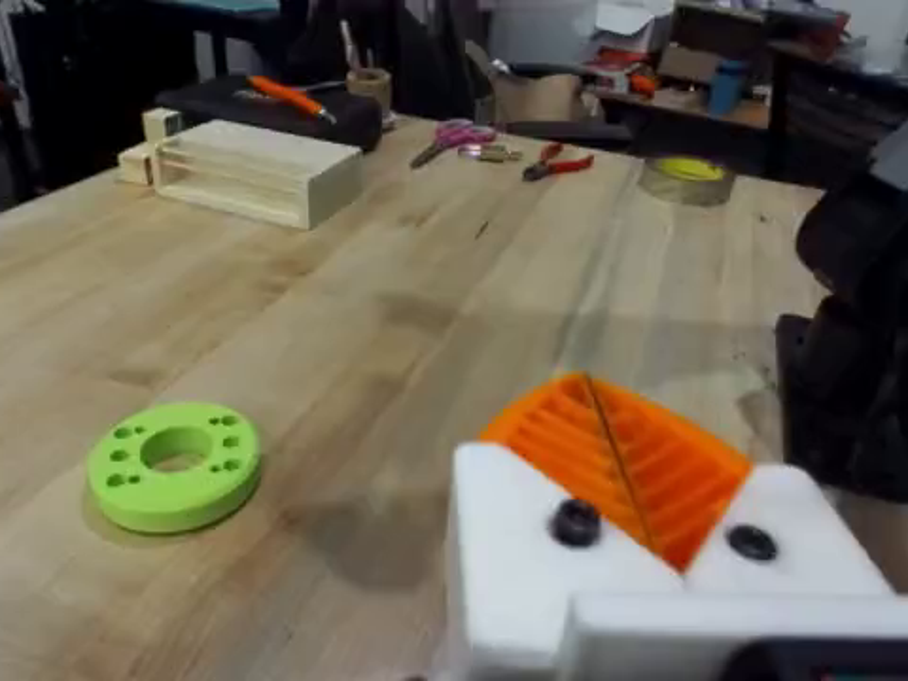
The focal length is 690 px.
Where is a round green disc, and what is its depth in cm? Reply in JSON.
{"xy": [173, 464], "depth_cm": 38.7}
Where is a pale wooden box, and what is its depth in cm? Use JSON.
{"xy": [261, 173], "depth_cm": 67.2}
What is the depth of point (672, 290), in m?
0.61
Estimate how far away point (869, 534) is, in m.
0.38
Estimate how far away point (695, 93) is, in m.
2.26
